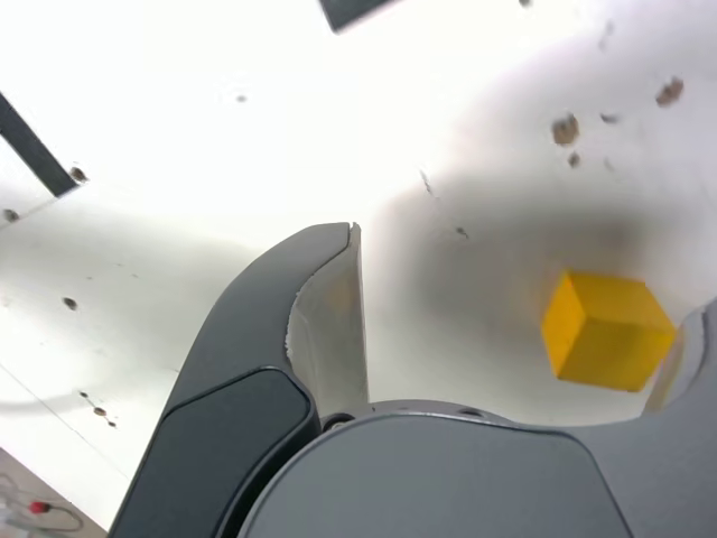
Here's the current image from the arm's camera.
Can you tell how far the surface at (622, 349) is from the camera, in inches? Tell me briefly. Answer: Seen from the camera, the surface at (622, 349) lies at a depth of 7.6 inches.
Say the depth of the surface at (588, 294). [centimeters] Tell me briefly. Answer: From the lens, the surface at (588, 294) is about 20.6 centimeters away.
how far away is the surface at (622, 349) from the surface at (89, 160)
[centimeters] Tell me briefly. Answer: The real-world distance between the surface at (89, 160) and the surface at (622, 349) is approximately 28.3 centimeters.
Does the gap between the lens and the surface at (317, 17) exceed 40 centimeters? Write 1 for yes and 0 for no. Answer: 0
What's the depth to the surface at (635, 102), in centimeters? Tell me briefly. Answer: Along the camera's viewing axis, the surface at (635, 102) is 17.8 centimeters out.
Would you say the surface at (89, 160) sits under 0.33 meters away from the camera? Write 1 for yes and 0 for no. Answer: 1
